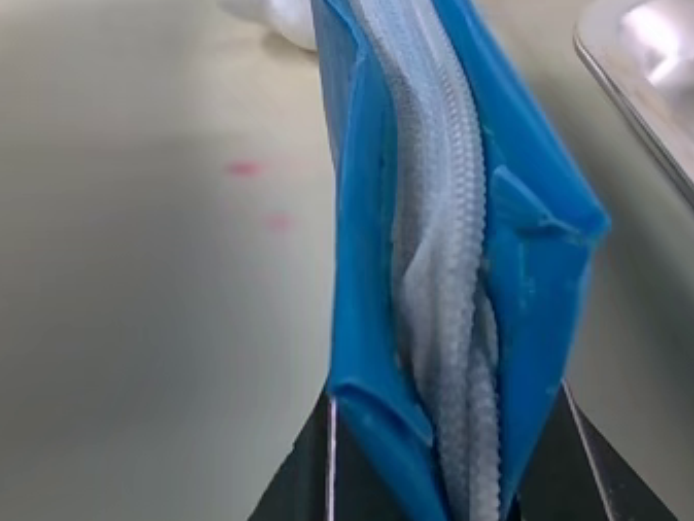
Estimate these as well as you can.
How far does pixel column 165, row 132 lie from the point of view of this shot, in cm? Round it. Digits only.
26

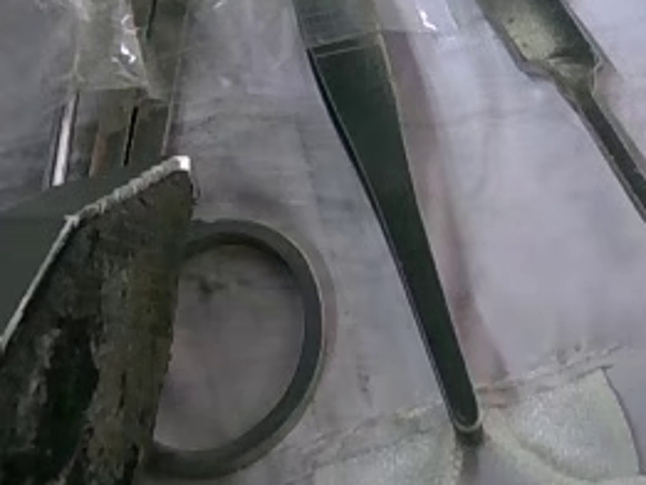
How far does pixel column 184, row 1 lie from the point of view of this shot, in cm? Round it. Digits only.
12

